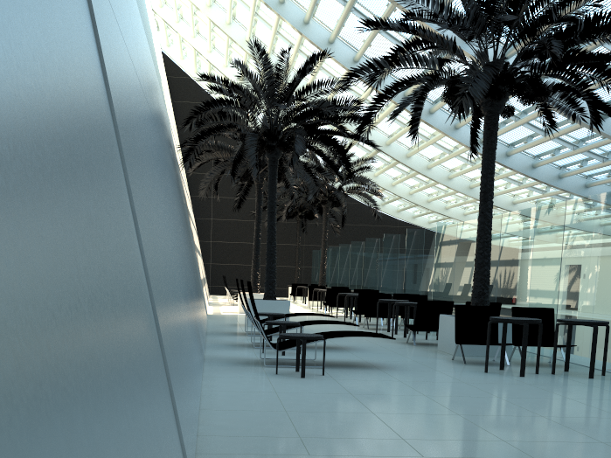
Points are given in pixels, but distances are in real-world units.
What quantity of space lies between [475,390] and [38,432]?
7989mm

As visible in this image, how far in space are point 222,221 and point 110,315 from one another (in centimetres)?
4090

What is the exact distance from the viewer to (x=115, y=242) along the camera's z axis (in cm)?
324

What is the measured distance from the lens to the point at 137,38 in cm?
1037

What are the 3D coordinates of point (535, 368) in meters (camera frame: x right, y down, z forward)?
(3.44, 2.08, 11.39)

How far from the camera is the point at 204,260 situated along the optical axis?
43064 millimetres

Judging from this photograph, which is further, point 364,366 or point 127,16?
point 364,366

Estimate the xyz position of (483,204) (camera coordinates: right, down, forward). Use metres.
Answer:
(3.06, -0.38, 13.60)

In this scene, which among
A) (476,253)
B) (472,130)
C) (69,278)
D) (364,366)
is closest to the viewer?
(69,278)

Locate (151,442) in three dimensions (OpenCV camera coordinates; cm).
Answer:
(-62, 85, 296)

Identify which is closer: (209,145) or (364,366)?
(364,366)

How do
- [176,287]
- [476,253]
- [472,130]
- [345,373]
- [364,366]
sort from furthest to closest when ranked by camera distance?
[472,130] → [476,253] → [364,366] → [345,373] → [176,287]

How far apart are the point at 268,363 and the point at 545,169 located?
700 inches

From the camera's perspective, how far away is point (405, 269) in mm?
21526

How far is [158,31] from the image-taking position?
4294cm

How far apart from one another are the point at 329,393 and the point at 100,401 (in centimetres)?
623

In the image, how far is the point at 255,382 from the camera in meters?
8.71

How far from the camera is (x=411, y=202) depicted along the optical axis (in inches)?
1499

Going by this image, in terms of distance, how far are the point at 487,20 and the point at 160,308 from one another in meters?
9.59

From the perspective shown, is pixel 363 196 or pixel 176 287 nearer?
pixel 176 287

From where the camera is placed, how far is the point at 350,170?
18735 millimetres

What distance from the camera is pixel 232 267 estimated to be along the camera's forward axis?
4322 cm

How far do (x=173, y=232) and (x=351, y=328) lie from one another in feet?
34.3
